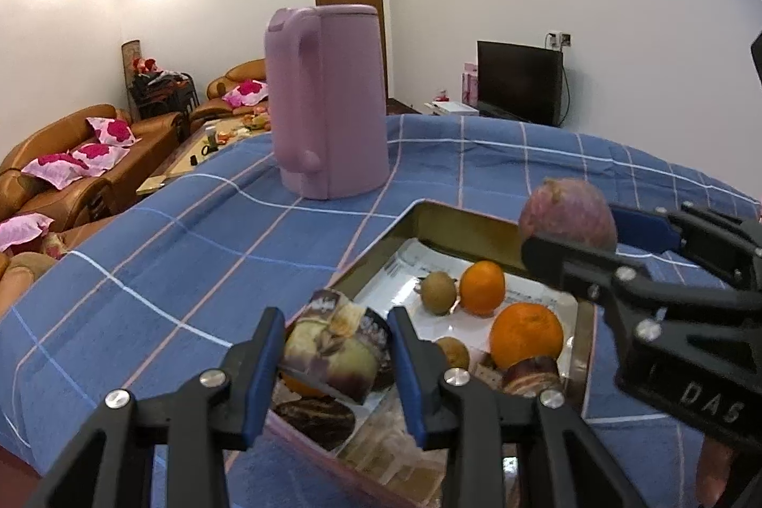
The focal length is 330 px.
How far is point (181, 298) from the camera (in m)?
0.233
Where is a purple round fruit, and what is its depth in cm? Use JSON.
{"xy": [570, 209], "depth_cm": 10.1}
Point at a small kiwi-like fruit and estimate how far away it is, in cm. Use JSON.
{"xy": [437, 288], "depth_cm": 20.3}
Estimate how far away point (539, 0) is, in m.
1.215
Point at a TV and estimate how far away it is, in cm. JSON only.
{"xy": [520, 81], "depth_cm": 146.7}
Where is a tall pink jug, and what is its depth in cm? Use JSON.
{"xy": [324, 53], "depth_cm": 28.3}
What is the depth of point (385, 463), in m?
0.129
